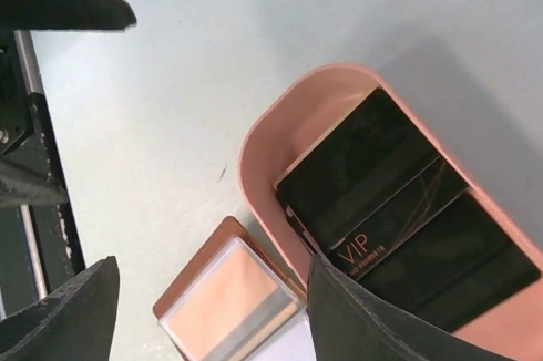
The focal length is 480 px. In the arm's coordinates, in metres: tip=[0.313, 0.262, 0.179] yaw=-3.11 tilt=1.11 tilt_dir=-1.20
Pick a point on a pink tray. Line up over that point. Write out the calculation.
Pink tray: pixel (528, 330)
Going straight down, the gripper lands at: (367, 268)
Error right in the image ~ 0.080 m
Error up in the image ~ -0.030 m
Image right, in the arm's axes = (cos(yaw), sin(yaw)) = (cos(-3.11), sin(-3.11)) = (-1.000, -0.032)
Image up, in the arm's axes = (-sin(yaw), cos(yaw)) = (0.032, -1.000)
Move = error right * image right + error up * image up = 0.080 * (-1.000, -0.032) + (-0.030) * (0.032, -1.000) = (-0.081, 0.027) m
Target = tip + move = (0.313, 0.262) + (-0.081, 0.027) = (0.232, 0.289) m
Distance to move = sqrt((-0.081)**2 + 0.027**2) = 0.085 m
Lined up to begin with (within 0.02 m)? 0.085 >= 0.02, so no
